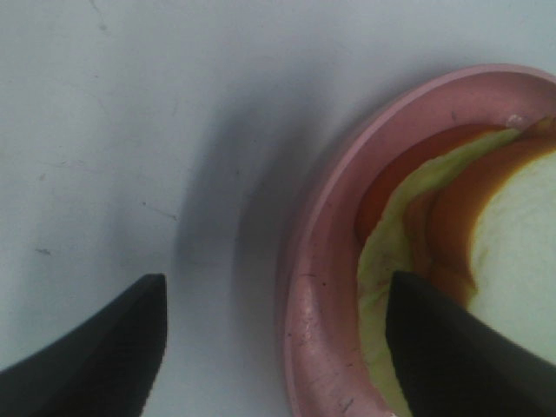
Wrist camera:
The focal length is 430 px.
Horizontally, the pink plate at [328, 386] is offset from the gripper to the right.
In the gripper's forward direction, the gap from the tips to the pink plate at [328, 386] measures 5.0 cm.
